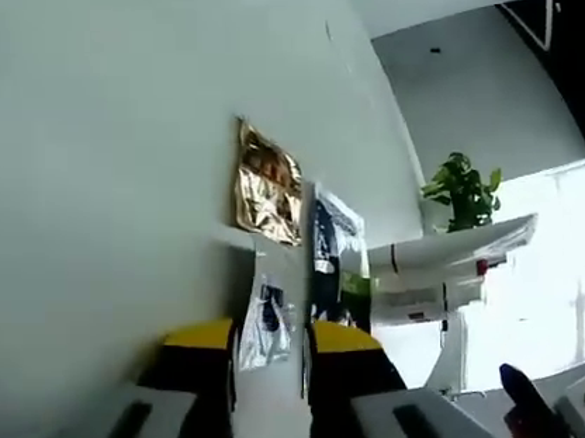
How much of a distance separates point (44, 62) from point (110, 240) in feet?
0.227

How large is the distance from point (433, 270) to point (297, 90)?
21.6 centimetres

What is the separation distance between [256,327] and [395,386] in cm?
8.1

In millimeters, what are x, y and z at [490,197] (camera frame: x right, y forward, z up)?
(797, 1002, 66)

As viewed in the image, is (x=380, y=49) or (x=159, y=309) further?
(x=380, y=49)

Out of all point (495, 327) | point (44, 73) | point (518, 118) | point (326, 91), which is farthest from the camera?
point (518, 118)

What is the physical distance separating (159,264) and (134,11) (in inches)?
4.59

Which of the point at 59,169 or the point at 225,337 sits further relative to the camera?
the point at 225,337

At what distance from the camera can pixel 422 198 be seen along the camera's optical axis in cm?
105.8

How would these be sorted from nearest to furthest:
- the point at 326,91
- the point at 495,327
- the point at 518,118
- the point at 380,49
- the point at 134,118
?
the point at 134,118 < the point at 326,91 < the point at 495,327 < the point at 518,118 < the point at 380,49

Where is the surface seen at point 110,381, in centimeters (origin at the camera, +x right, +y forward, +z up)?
(-5.9, 7.5, -5.7)

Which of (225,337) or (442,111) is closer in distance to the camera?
(225,337)

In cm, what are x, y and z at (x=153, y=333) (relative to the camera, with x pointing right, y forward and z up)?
(-5.0, 9.5, -4.4)

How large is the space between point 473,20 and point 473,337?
3.617 meters

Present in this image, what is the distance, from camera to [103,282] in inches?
3.23

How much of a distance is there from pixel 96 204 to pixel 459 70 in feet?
11.679

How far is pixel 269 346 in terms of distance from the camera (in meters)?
0.147

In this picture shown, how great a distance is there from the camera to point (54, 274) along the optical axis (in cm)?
6.7

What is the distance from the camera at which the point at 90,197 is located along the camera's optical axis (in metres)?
0.082

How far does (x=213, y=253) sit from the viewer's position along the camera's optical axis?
0.425 feet

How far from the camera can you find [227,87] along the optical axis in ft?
0.509

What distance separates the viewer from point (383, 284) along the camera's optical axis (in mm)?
291

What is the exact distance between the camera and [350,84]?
0.429 metres
